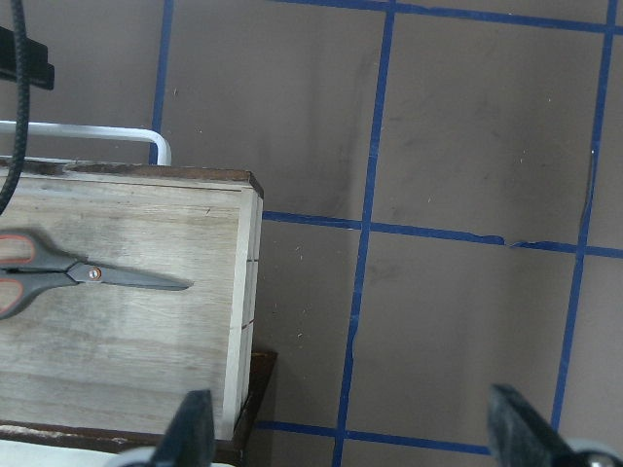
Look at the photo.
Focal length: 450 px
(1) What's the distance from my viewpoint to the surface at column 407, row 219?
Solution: Around 501 mm.
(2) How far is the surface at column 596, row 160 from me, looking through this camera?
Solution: Around 491 mm.
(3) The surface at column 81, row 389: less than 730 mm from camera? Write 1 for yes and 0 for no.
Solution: 1
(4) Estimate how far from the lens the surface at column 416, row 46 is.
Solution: Around 489 mm.
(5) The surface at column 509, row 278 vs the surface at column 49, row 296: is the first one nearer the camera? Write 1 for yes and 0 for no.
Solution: 0
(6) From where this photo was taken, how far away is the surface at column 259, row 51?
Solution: Around 495 mm.
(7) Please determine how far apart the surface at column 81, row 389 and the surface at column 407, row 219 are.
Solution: Around 357 mm.
